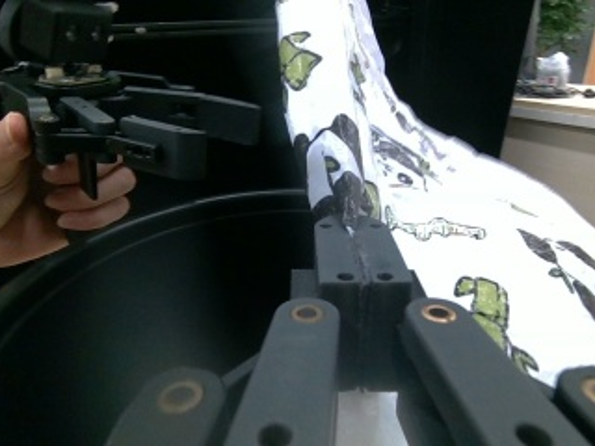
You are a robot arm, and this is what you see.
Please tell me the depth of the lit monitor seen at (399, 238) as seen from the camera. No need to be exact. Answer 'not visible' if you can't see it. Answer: not visible
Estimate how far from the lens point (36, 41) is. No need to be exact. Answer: 22 centimeters
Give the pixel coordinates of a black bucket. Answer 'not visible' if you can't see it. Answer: (103, 279)
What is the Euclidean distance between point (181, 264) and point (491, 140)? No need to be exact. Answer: 136 centimeters
